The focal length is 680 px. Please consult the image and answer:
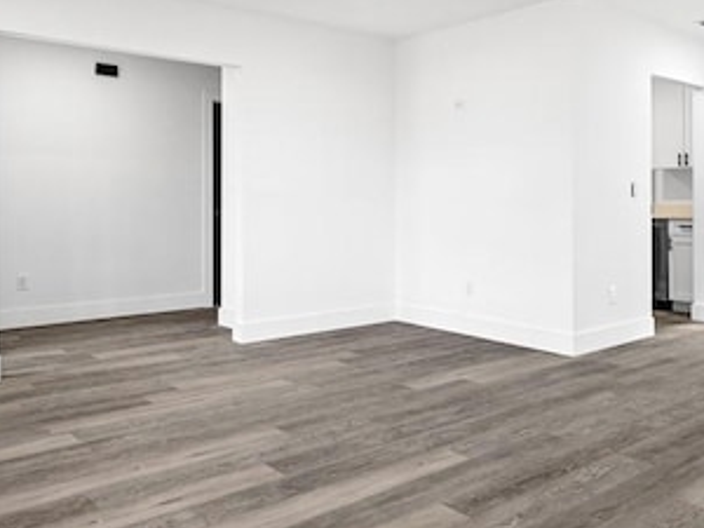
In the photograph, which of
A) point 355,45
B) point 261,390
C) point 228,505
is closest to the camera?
point 228,505

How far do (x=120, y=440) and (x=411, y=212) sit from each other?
346 centimetres

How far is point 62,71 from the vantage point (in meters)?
6.58

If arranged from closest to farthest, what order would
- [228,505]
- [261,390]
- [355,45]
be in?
[228,505] < [261,390] < [355,45]

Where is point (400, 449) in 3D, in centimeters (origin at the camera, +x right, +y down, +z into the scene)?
(23, 82, 312)

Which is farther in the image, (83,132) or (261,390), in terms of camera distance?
(83,132)

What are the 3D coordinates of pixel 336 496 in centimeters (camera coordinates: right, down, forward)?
(-4, 86, 268)

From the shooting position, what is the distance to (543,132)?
4882 mm

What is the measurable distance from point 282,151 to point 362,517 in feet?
12.3

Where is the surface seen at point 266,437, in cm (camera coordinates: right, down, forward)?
(-37, 80, 336)

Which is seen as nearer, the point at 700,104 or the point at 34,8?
the point at 34,8

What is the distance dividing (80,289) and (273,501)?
476cm

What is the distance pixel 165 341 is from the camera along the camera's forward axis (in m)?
5.74

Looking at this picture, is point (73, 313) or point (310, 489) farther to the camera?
point (73, 313)

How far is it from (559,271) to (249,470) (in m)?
2.78

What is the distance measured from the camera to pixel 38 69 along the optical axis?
21.3 ft

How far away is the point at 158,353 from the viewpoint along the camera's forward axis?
5306 millimetres

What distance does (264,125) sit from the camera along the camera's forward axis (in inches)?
220

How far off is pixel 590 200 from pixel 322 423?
2.58 metres

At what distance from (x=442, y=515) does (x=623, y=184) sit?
11.4 feet

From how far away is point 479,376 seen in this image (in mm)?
4297

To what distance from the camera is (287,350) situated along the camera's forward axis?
5.23m

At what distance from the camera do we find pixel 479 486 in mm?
2677
